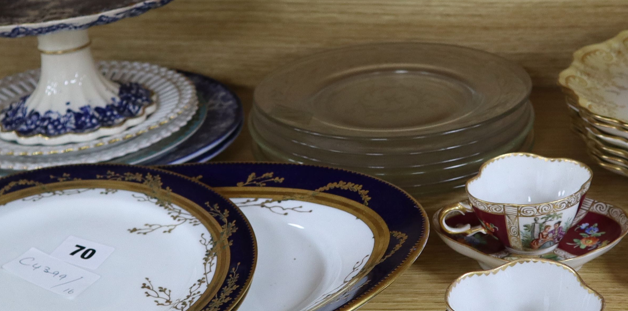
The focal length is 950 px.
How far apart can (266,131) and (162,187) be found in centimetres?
16

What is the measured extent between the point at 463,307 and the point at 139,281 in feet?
0.80

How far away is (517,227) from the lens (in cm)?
72

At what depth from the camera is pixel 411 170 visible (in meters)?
0.85

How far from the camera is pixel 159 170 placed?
809mm

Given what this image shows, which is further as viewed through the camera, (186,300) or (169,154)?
(169,154)

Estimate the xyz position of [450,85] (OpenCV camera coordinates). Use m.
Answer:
(0.14, -0.07, 0.96)

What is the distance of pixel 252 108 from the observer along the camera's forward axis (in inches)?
37.7

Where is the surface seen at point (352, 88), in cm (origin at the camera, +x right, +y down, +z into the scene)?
(4, -7, 98)

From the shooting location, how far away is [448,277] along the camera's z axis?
76 cm

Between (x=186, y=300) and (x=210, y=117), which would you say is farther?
(x=210, y=117)

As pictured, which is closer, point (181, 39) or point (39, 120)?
point (39, 120)

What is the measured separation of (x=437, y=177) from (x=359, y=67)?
20 centimetres

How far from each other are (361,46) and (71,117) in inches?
12.3

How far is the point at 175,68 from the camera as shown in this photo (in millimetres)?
1147

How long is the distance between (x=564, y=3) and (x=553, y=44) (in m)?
0.05

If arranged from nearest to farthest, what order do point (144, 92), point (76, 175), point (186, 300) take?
1. point (186, 300)
2. point (76, 175)
3. point (144, 92)

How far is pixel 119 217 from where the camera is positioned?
0.79 meters

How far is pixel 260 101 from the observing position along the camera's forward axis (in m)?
0.94

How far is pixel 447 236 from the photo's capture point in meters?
0.77

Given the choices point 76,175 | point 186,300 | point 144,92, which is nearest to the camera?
point 186,300

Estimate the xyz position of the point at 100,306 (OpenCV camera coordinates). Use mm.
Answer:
(-154, 111, 718)

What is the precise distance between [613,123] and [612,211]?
0.28ft
